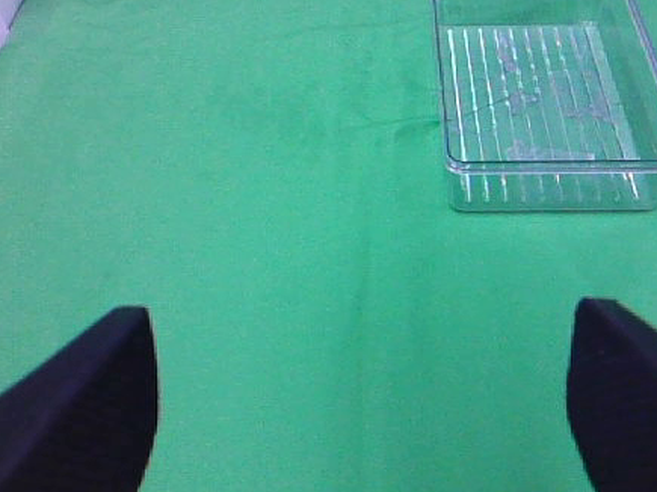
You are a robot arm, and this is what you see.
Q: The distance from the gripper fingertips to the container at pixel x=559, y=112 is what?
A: roughly 0.401 meters
